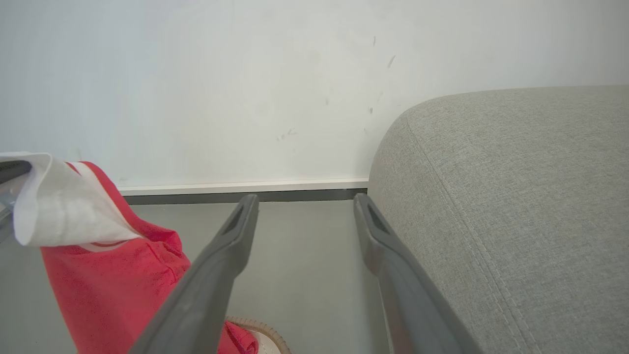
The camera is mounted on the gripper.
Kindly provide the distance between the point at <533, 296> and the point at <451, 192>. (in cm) 9.8 cm
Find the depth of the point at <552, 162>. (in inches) 7.2 in
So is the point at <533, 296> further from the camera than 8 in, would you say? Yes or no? No
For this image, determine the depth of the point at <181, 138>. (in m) 0.557 m
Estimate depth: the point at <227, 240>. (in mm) 84 mm
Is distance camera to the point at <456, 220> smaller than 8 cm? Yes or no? No
